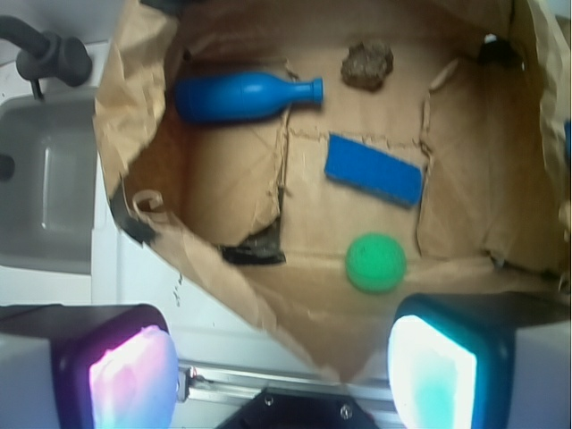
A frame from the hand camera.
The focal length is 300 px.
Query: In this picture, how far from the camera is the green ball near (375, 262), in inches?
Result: 7.5 in
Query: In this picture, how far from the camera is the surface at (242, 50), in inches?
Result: 9.3 in
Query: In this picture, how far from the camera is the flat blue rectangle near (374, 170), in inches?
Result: 8.1 in
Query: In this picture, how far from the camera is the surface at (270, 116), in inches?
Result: 9.3 in
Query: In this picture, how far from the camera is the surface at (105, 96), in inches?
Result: 6.1 in
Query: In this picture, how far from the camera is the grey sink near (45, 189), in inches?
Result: 14.1 in
